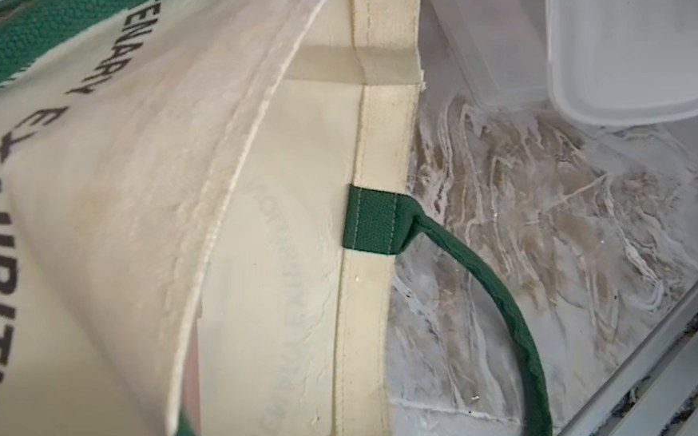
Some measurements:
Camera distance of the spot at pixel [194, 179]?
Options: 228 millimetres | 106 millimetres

106 millimetres

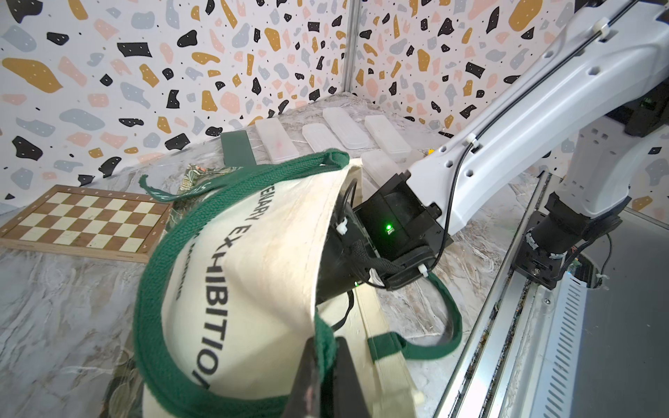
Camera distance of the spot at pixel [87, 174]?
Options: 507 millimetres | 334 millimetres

507 millimetres

